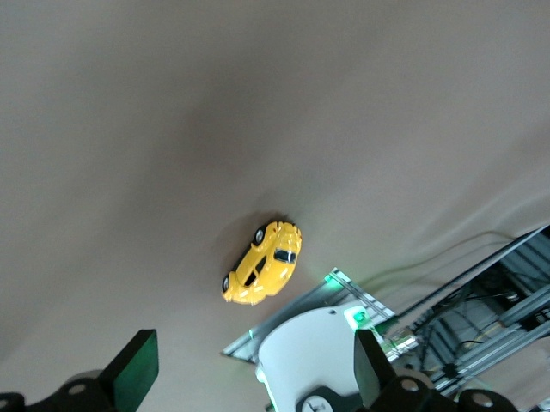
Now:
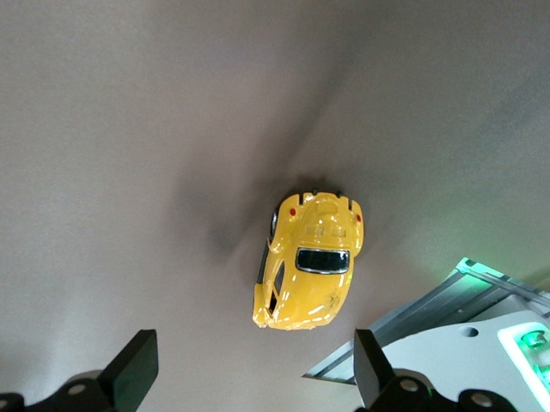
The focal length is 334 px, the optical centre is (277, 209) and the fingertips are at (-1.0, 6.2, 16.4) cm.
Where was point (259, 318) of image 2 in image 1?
[232, 291]
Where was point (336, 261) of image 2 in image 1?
[291, 257]
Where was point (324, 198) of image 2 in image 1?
[288, 225]
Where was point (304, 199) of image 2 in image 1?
[279, 224]
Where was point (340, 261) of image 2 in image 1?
[293, 258]
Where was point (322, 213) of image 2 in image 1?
[287, 232]
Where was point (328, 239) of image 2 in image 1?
[289, 245]
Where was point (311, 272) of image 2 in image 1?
[280, 261]
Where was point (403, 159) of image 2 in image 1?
[321, 212]
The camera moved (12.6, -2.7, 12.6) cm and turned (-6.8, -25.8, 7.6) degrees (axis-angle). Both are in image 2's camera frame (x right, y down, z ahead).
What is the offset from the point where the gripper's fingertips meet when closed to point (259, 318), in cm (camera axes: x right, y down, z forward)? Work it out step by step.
Same point in image 1: (232, 291)
Lens distortion: small
With the camera's turn undone = (232, 291) rotated by (6.8, 25.8, -7.6) degrees = (395, 247)
Shift in x = 395 - 259 = 136 px
Pixels from centre = 395 - 277 = 118 px
Depth = (focal length * move right - pixels from centre * move ahead) / shift = (334 * 12.6 - 118 * 12.6) / 136 = (4208.4 - 1486.8) / 136 = 2721.6 / 136 = 20.0 cm
Right of the camera = (x - centre x) * depth / focal length = (259 - 277) * 20.0 / 334 = -1.1 cm
Down from the camera = (y - centre y) * depth / focal length = (318 - 209) * 20.0 / 334 = 6.5 cm
From the fingertips = (right, down, depth) - fingertips = (-1.1, 6.5, 20.0) - (-1.0, 6.2, 16.4) = (-0.1, 0.3, 3.6) cm
Between the fingers? no
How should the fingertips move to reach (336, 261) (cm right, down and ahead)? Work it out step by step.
Same point in image 1: (291, 257)
Lens distortion: small
With the camera's turn undone = (291, 257) rotated by (6.8, 25.8, -7.6) degrees = (459, 207)
Shift in x = 459 - 336 = 123 px
Pixels from centre = 459 - 277 = 182 px
Depth = (focal length * move right - pixels from centre * move ahead) / shift = (334 * 12.6 - 182 * 12.6) / 123 = (4208.4 - 2293.2) / 123 = 1915.2 / 123 = 15.6 cm
Right of the camera = (x - centre x) * depth / focal length = (336 - 277) * 15.6 / 334 = 2.8 cm
Down from the camera = (y - centre y) * depth / focal length = (261 - 209) * 15.6 / 334 = 2.4 cm
From the fingertips = (right, down, depth) - fingertips = (2.8, 2.4, 15.6) - (-1.0, 6.2, 16.4) = (3.8, -3.8, -0.8) cm
Between the fingers? no
